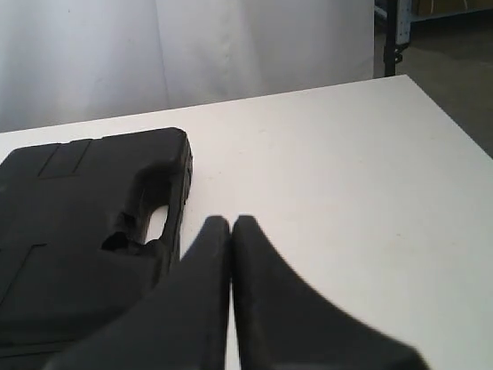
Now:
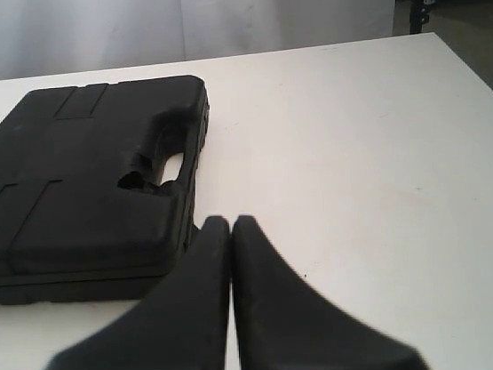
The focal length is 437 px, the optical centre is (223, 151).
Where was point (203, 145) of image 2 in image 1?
[187, 197]
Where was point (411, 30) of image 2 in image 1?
[386, 71]
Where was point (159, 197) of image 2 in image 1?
[143, 258]
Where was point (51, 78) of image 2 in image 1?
[36, 131]
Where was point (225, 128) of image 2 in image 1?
[208, 178]
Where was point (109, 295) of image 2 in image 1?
hidden
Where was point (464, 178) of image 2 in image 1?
[440, 222]
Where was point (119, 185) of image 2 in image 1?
[103, 247]
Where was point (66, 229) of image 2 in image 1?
[50, 297]
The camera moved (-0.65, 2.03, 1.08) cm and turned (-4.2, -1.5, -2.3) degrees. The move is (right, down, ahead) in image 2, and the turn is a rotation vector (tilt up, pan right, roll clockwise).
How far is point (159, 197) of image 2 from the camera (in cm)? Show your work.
Same point in image 1: (143, 258)
Lens distortion: small
Without the rotation = (143, 258) rotated by (4.2, 1.5, 2.3) degrees = (152, 221)
Parallax in y = 221 − 197 = 24 px
Pixels from centre = 221 − 151 = 70 px
Depth = (focal length × move down − pixels from centre × move ahead) ÷ parallax = (437 × 2.03 − 70 × 1.08) ÷ 24 = (887.11 − 75.6) ÷ 24 = 811.51 ÷ 24 = 33.8 cm
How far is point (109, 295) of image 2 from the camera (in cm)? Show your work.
Same point in image 1: hidden, so can't triangulate
Estimated depth ≈ 32.1 cm
